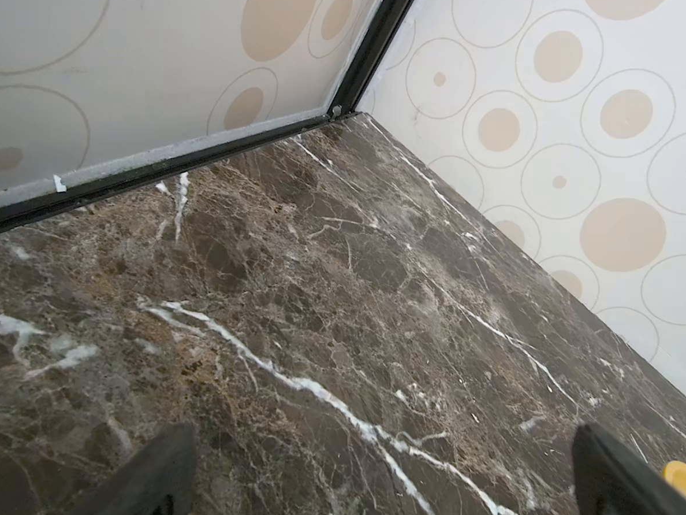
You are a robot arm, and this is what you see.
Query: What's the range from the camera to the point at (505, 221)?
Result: About 22.8 in.
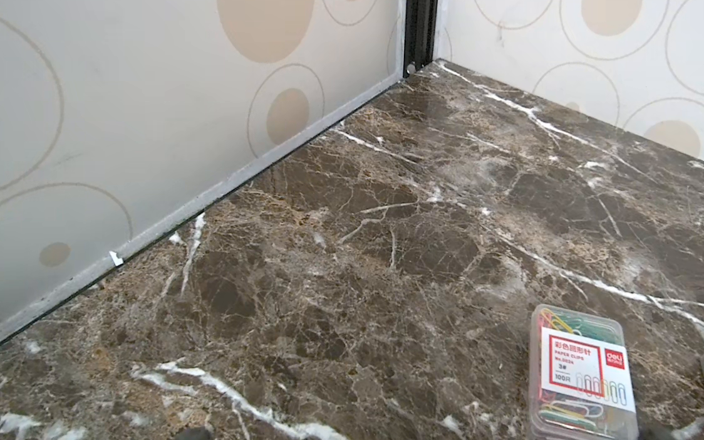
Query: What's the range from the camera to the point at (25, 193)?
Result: About 12.2 in.
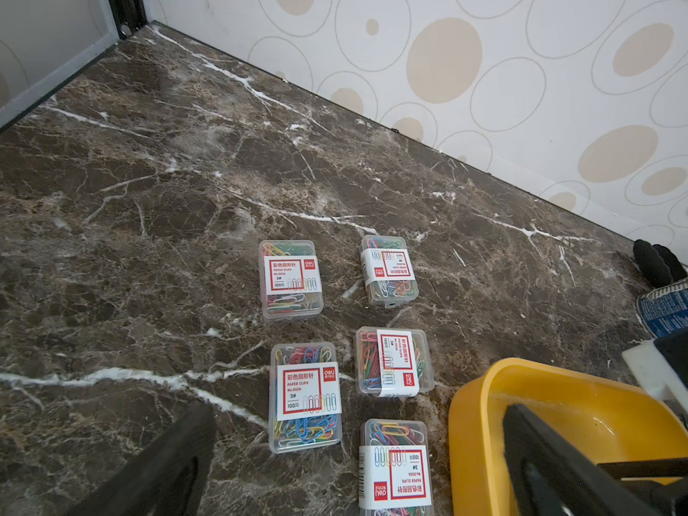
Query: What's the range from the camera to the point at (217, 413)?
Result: About 8.6 in.
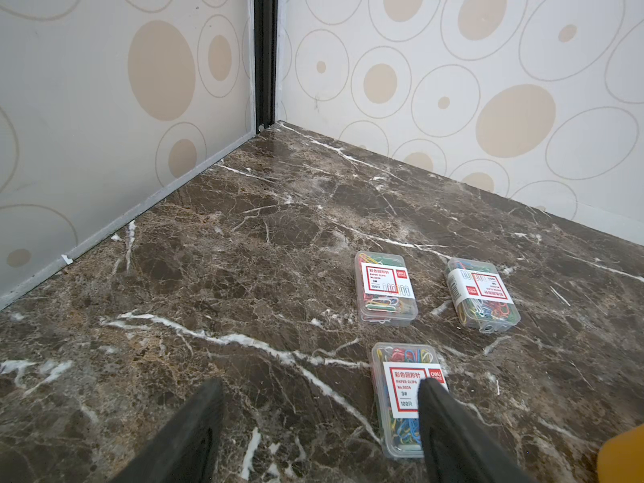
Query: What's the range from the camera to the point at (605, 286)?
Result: About 13.6 in.
